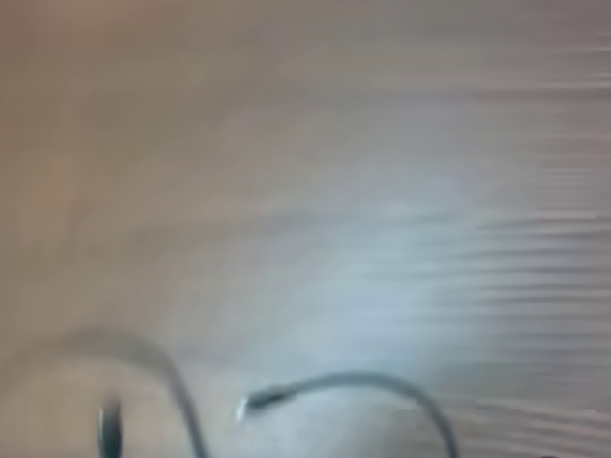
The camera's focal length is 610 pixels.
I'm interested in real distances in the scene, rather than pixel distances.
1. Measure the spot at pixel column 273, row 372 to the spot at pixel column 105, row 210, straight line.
~7.1 inches
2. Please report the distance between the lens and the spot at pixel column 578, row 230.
~16.1 inches
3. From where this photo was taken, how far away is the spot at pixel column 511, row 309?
~15.9 inches
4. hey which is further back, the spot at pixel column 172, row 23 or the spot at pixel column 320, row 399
the spot at pixel column 172, row 23
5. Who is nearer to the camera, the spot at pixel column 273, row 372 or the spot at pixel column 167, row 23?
the spot at pixel column 273, row 372
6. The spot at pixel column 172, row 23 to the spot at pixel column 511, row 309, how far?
~12.9 inches
